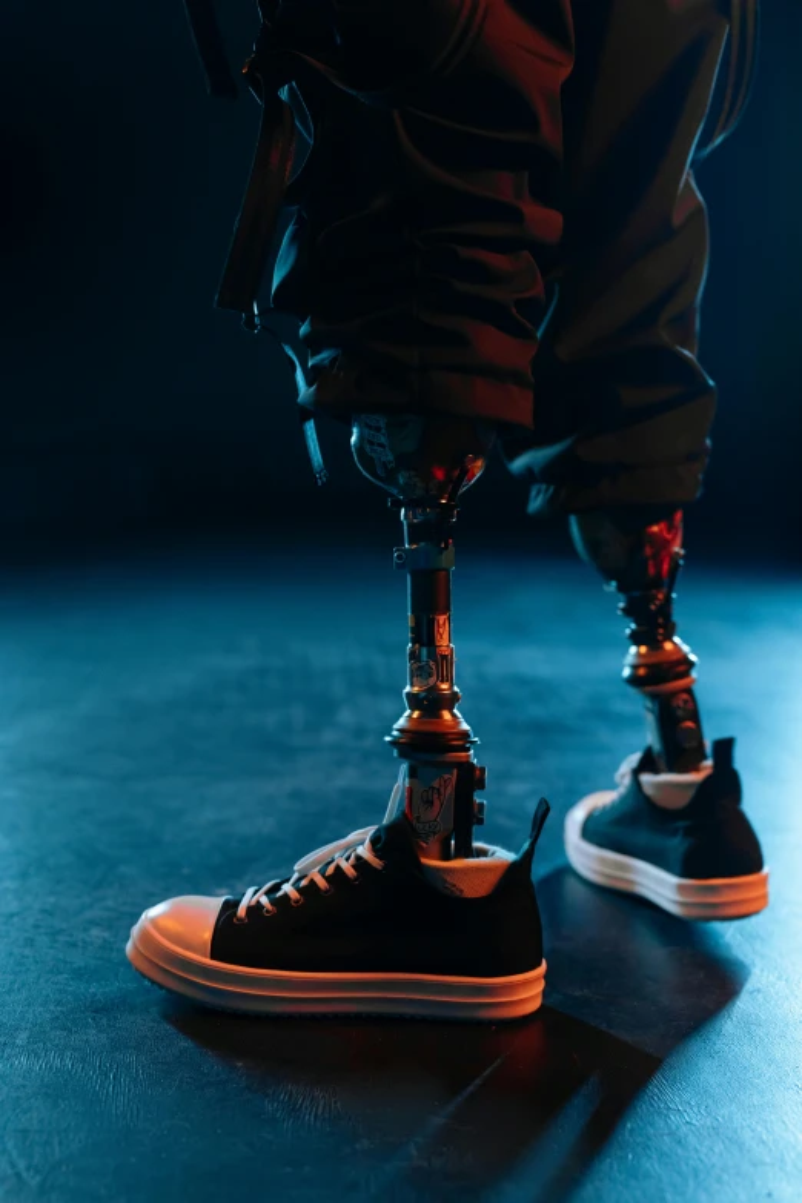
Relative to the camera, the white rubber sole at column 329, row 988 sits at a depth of 107.1 cm.
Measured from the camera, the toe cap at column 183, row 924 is 109.8 cm away.
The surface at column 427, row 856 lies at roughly 109.5 cm from the camera.
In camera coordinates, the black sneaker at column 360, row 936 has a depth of 108.0 cm.
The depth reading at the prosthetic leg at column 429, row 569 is 111.1 cm.
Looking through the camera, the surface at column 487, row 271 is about 104.6 cm away.
